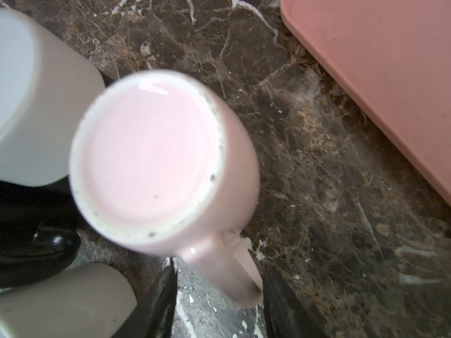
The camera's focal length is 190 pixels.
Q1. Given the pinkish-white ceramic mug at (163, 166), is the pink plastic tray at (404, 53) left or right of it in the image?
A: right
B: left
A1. A

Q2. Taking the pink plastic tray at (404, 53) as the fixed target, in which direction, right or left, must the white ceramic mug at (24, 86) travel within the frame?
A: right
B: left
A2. A

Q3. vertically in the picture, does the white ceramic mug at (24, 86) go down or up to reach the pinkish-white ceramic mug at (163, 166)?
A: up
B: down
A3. B

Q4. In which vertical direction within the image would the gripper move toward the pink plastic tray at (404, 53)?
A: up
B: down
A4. A

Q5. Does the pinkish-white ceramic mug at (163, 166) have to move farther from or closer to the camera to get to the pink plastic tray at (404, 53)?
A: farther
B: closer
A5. A

